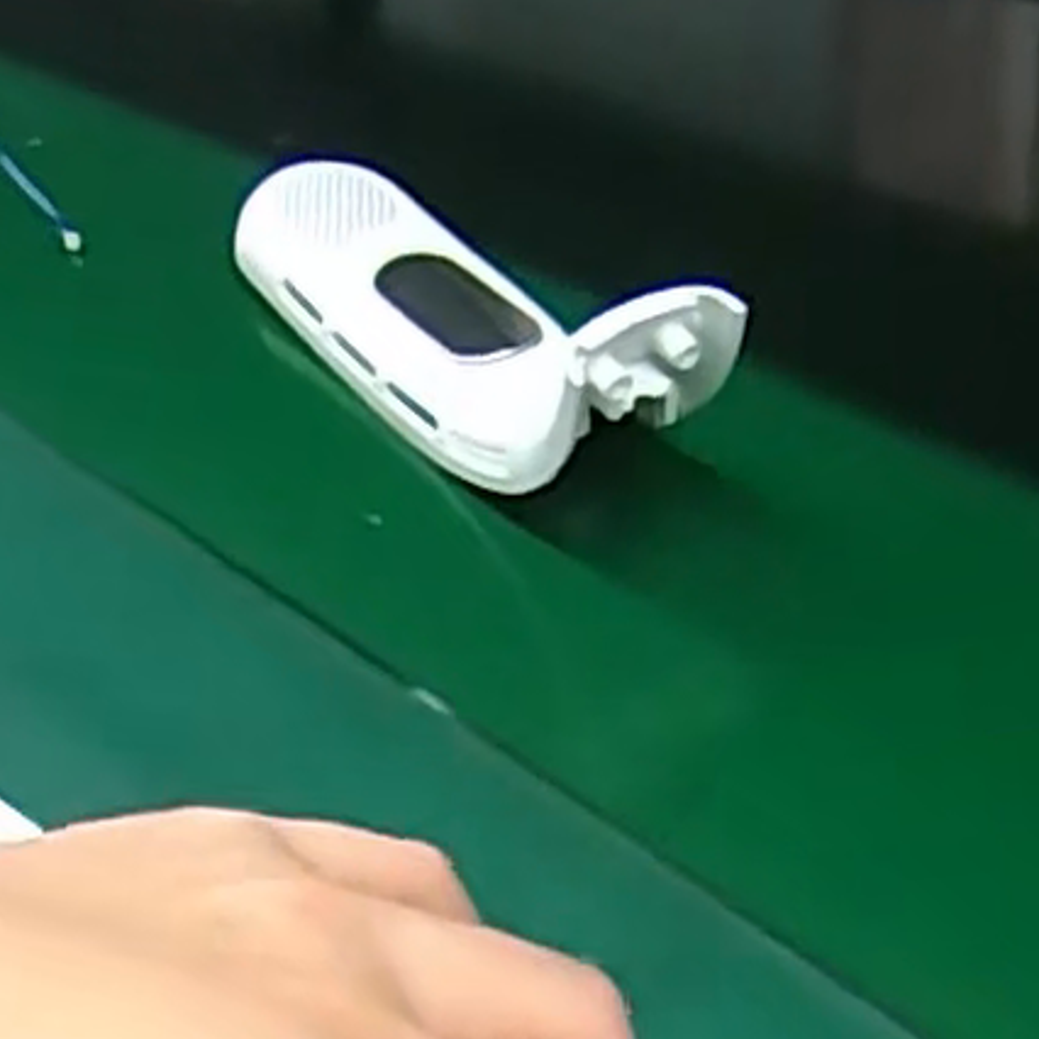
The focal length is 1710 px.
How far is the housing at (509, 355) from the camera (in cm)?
42.6
